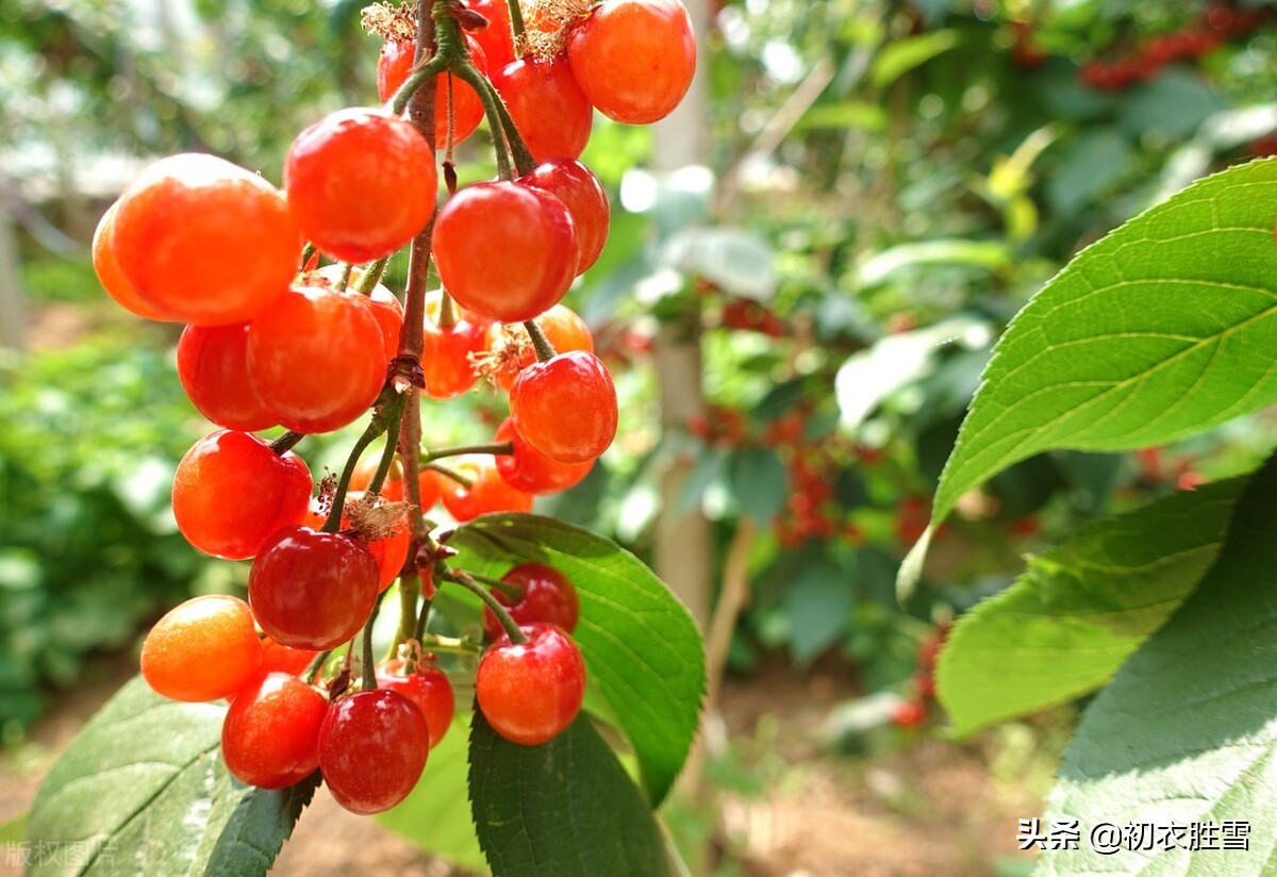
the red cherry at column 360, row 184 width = 0.5 inches
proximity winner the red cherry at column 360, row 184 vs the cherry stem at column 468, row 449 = The red cherry
